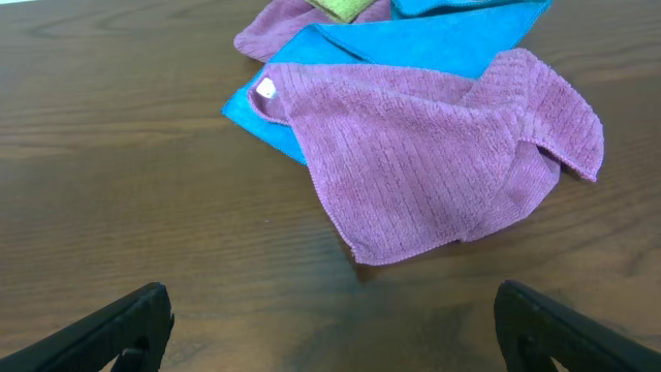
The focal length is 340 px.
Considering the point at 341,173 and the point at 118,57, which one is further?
the point at 118,57

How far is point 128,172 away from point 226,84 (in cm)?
13.1

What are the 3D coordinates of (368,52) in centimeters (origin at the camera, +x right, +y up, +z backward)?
(3.8, 12.4, -31.3)

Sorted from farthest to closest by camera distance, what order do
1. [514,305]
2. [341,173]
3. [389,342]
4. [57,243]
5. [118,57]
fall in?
[118,57]
[57,243]
[341,173]
[389,342]
[514,305]

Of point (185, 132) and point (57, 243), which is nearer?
point (57, 243)

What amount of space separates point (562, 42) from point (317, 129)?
31.2 centimetres

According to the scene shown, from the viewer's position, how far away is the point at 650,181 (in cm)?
24.7

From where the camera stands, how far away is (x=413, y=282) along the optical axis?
213 millimetres

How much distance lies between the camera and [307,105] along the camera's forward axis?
0.235m

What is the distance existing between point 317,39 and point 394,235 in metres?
0.218

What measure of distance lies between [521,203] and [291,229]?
0.160 metres

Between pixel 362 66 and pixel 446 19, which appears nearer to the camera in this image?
pixel 362 66

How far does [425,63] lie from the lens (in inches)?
11.68

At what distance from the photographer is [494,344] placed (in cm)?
18.8

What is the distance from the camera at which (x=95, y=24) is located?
450mm

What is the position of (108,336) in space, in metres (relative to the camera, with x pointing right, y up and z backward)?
(-0.046, -0.032, -0.070)

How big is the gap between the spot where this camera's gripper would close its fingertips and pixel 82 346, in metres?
0.056

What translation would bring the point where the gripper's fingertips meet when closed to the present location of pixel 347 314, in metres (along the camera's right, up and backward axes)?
(0.012, -0.044, -0.109)

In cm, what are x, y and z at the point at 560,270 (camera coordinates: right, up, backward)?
(14.8, -5.4, -21.1)

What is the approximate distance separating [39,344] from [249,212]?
0.624 ft

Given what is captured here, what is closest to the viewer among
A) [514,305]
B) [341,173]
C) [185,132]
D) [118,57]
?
[514,305]

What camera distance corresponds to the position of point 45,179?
11.20 inches

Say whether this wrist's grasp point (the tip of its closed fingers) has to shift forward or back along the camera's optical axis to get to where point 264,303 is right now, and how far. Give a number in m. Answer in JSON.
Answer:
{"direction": "forward", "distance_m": 0.115}

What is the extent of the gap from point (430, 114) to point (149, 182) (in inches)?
8.89

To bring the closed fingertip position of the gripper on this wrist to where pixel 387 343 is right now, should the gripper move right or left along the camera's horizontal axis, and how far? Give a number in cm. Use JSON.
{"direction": "right", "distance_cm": 3.5}

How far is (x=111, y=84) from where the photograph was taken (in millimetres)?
363

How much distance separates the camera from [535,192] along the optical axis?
23.0 centimetres
